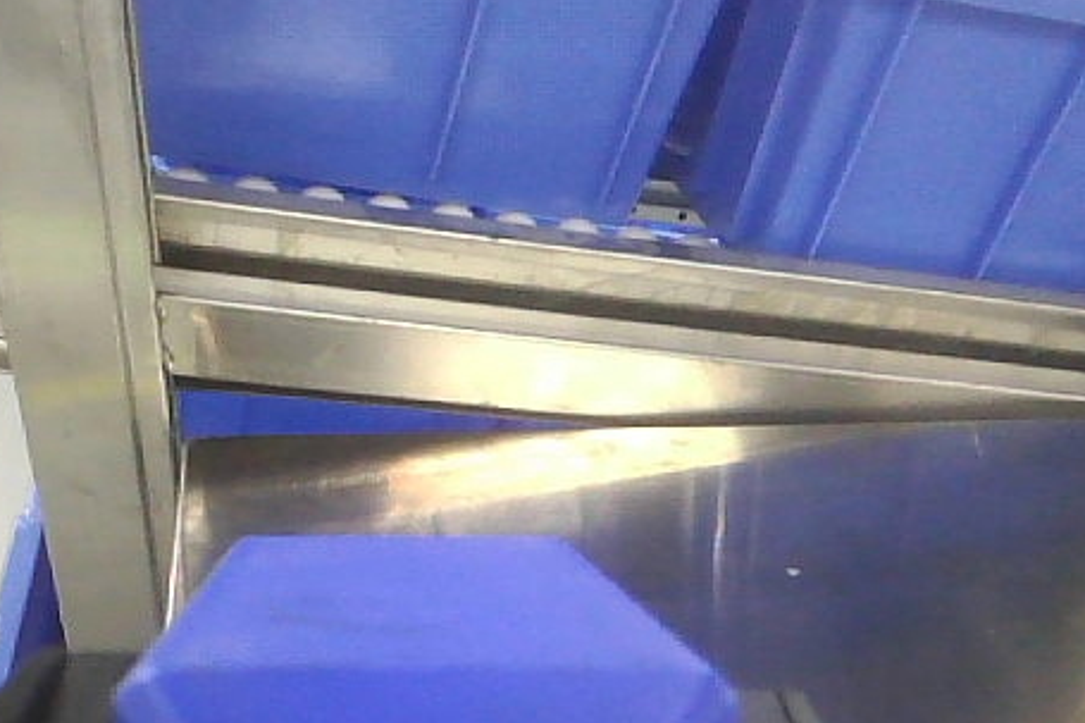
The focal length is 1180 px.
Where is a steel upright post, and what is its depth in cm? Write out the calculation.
Pixel: (77, 340)
Endpoints: (0, 320), (154, 300)
Span in the image = √((154 − 0)² + (320 − 300)²) = 155 px
Actual span ≈ 6.2 cm
Depth = focal length × actual span ÷ span in the image = 1180 × 6.2 ÷ 155 = 47.2 cm
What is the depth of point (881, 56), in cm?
55.8
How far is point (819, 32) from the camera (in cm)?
56.5
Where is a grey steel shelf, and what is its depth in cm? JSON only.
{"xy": [614, 340], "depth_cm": 56.7}
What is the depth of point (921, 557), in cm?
51.4
